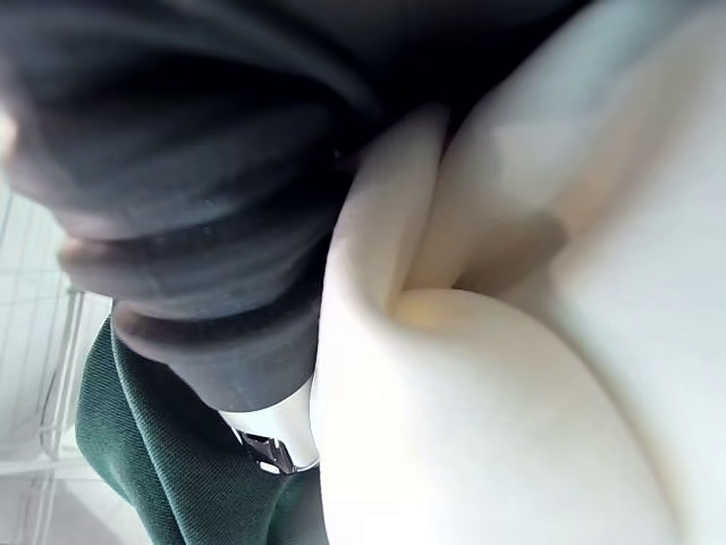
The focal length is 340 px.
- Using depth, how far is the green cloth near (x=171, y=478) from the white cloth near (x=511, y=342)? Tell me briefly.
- They're about 87 mm apart.
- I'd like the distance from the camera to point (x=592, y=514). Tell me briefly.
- About 53 mm.
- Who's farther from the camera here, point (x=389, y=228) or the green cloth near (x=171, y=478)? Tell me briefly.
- Farther: the green cloth near (x=171, y=478)
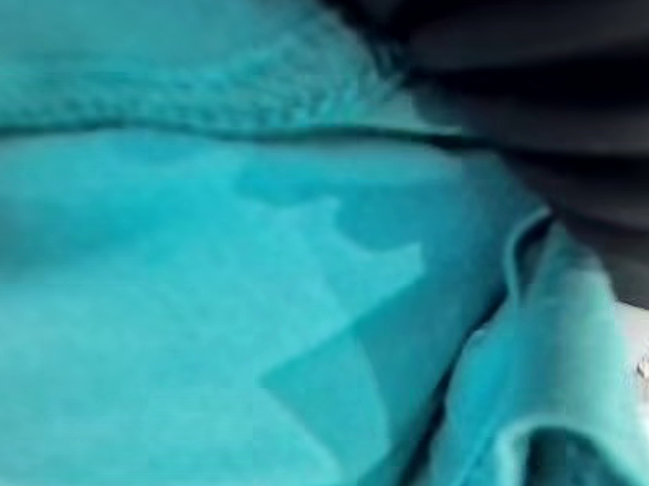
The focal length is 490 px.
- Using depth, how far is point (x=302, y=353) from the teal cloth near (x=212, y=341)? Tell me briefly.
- They're about 14 mm apart.
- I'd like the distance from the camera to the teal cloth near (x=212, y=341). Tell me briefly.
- About 74 mm.
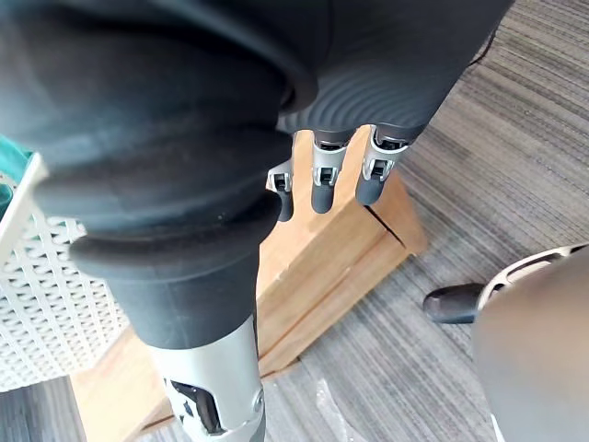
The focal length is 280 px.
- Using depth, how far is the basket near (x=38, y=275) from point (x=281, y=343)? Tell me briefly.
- They're about 347 mm apart.
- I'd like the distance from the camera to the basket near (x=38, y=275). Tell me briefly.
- About 187 mm.
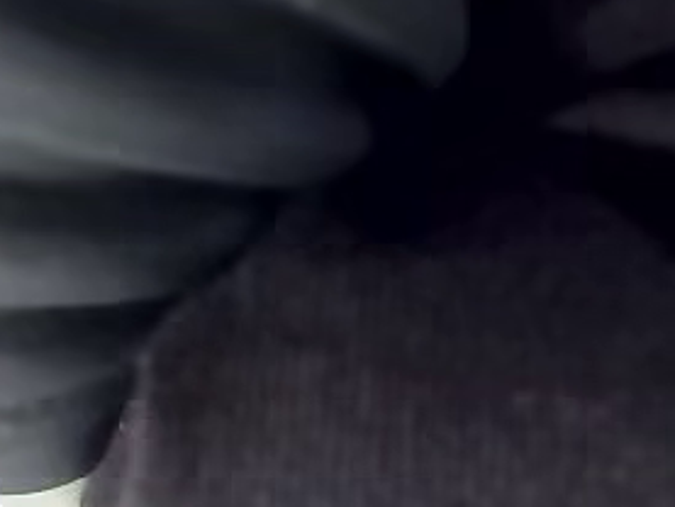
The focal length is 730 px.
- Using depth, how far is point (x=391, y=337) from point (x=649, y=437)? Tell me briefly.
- They're about 24 mm apart.
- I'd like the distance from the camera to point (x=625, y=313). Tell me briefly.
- About 62 mm.
